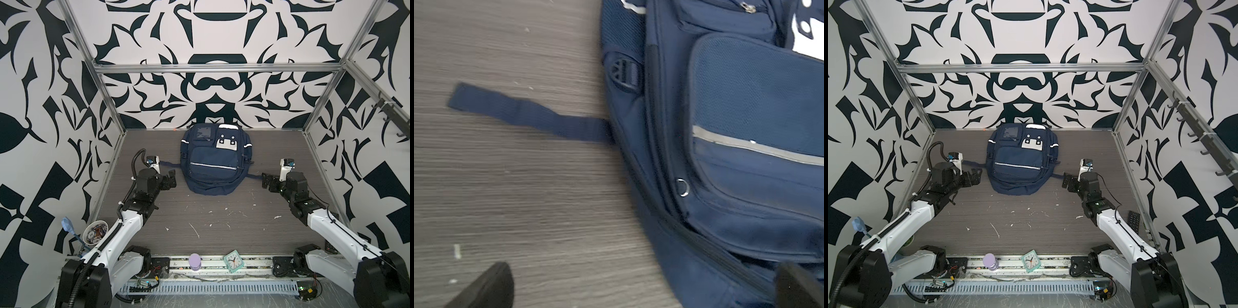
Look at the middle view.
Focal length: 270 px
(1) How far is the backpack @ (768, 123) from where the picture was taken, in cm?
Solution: Roughly 23.4 cm from the viewpoint.
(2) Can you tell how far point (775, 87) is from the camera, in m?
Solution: About 0.243 m.
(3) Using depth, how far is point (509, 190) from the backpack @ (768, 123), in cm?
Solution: About 23.1 cm.
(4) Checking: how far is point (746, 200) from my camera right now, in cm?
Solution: Estimated at 21.4 cm.
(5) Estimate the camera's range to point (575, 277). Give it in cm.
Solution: 22.6 cm or so.
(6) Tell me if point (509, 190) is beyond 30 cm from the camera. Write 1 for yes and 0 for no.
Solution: 0
